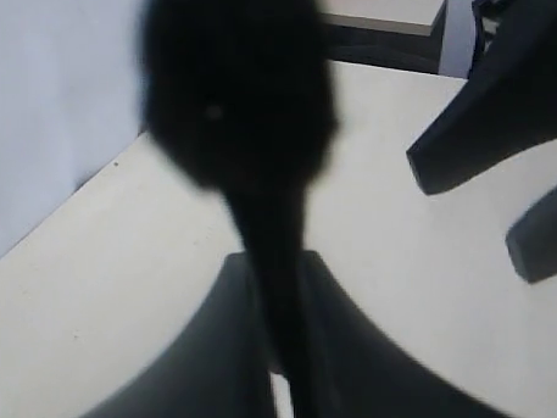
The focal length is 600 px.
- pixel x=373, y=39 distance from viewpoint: 1342 mm
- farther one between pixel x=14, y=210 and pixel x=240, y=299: Pixel x=14, y=210
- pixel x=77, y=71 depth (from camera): 630 mm
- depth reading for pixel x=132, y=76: 741 mm
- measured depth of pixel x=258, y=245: 112 mm
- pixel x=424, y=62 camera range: 1300 mm
